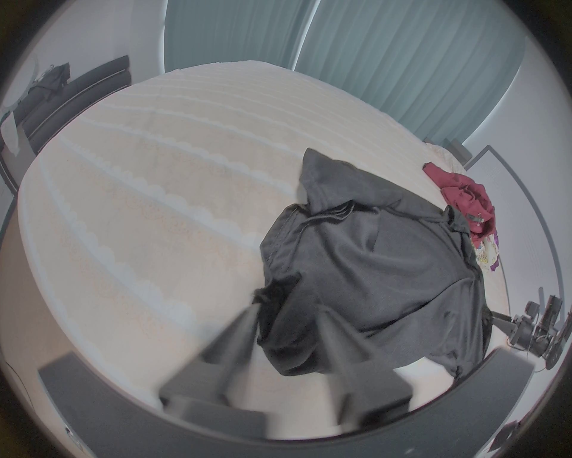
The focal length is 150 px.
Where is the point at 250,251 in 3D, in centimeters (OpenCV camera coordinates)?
(-2.9, 1.8, 12.4)

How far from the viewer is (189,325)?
0.08 metres

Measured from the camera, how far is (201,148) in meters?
0.17

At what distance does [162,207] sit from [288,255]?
4.84 inches

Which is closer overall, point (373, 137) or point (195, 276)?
point (195, 276)

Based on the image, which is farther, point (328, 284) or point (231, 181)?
point (231, 181)

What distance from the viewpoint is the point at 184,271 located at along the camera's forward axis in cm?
10.1

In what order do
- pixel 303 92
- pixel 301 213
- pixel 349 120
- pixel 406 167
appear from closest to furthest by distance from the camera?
pixel 301 213
pixel 406 167
pixel 349 120
pixel 303 92

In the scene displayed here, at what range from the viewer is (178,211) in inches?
4.79

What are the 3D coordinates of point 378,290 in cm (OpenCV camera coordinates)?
(9.5, 6.3, 13.6)

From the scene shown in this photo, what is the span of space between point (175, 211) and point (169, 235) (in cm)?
2.3

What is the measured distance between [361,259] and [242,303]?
118mm

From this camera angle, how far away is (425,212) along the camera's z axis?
23.6cm

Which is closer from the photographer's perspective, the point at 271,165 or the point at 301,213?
the point at 301,213

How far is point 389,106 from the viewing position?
969 millimetres

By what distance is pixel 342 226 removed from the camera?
15.3 cm

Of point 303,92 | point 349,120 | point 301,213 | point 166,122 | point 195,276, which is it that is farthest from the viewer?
point 303,92

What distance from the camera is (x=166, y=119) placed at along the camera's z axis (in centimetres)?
18.5

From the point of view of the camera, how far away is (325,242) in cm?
14.1

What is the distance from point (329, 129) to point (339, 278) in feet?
1.03

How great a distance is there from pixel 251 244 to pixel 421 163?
0.69 meters

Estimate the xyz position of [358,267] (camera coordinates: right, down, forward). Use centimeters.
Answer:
(7.3, 3.9, 14.3)

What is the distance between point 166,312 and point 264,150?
0.21 meters
